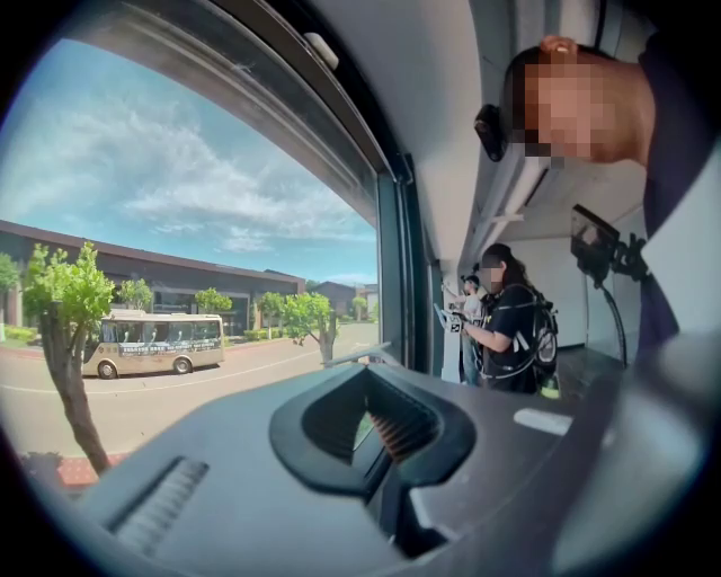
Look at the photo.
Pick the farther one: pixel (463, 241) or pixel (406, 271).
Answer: Pixel (463, 241)
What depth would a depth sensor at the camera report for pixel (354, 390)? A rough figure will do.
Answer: Approx. 9 centimetres
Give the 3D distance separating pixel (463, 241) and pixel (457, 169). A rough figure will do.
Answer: Approx. 83 centimetres
